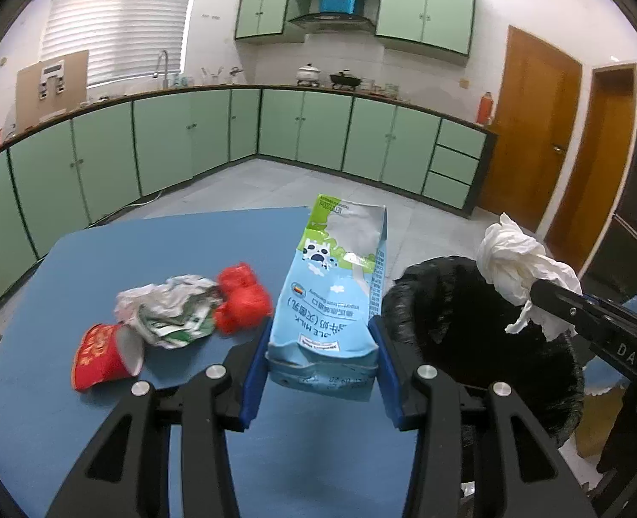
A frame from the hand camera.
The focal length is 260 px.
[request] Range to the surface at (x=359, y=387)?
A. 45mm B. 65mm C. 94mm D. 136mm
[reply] C
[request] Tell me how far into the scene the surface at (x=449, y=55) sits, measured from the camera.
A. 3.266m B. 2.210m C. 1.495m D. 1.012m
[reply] C
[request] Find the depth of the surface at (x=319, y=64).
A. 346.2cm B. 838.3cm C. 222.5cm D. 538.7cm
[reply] C
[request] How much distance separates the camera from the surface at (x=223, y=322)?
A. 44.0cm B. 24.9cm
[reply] B
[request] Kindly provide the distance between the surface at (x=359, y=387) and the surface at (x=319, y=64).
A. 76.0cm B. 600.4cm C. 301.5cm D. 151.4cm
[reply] C
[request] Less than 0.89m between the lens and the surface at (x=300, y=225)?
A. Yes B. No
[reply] A
